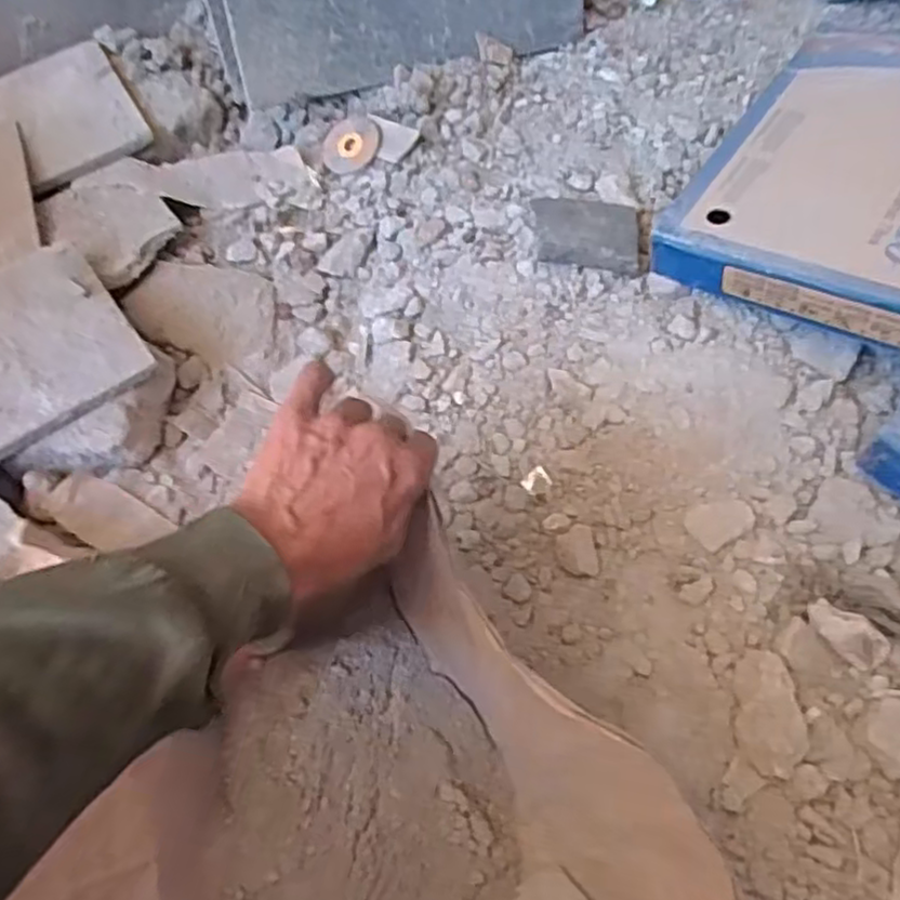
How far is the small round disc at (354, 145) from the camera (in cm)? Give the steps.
Edge pixels: (322, 145), (380, 145)
Actual size ≈ 7.1 cm
Apparent size = 380 − 322 = 58 px
Focal length ≈ 770 px
Depth = focal length × actual size / apparent size = 770 × 7.1 / 58 = 94.3 cm
